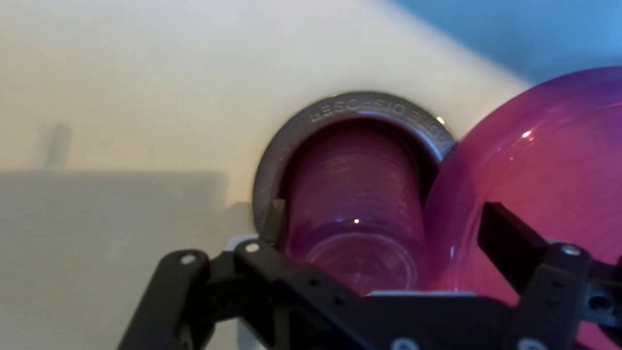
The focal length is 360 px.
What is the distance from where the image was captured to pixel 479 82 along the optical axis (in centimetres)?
17.3

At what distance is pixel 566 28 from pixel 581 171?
0.068m

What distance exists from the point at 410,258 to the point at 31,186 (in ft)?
0.613

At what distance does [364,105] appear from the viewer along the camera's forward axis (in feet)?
0.577

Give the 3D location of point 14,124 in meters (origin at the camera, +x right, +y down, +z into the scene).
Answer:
(-0.145, -0.025, 0.173)

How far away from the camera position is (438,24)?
168mm

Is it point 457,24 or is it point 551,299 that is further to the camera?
point 457,24

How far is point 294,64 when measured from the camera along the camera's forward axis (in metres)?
0.170

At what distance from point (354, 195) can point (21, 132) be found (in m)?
0.164

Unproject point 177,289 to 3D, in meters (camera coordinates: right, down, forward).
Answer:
(-0.036, 0.030, 0.094)

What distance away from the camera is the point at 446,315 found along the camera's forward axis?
89mm

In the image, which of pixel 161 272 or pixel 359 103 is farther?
pixel 359 103

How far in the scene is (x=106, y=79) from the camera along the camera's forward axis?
17.0 cm

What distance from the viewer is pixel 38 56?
0.550 ft

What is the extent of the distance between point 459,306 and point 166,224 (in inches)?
5.75

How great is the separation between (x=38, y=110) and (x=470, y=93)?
209 millimetres

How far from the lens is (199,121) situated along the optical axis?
17.5 centimetres

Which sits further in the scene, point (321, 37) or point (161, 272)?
point (321, 37)

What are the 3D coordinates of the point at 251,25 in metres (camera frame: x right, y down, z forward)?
(-0.029, -0.071, 0.167)

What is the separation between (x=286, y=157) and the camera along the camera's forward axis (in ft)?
0.590

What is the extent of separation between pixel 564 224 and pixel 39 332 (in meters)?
0.281
